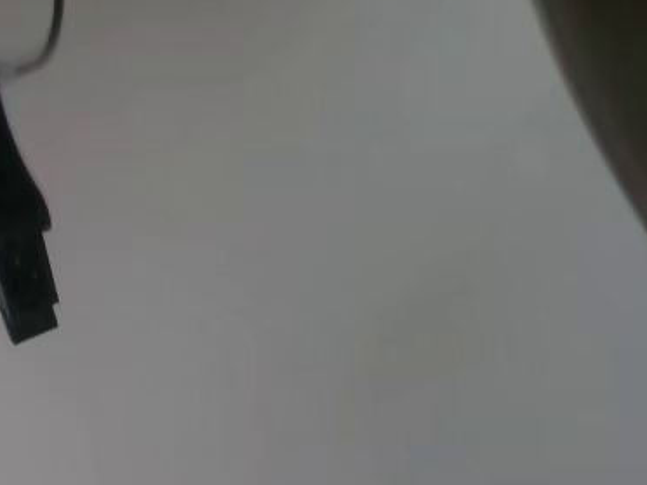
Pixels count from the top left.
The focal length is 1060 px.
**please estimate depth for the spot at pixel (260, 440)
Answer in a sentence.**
I'd estimate 428 mm.

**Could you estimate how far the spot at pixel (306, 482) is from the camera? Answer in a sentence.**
Its depth is about 426 mm.

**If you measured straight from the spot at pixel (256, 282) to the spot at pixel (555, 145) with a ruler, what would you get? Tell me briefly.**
138 mm

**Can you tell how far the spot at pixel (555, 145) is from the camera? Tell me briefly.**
Roughly 447 mm.

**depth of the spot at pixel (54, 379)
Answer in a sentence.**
It's roughly 427 mm from the lens.

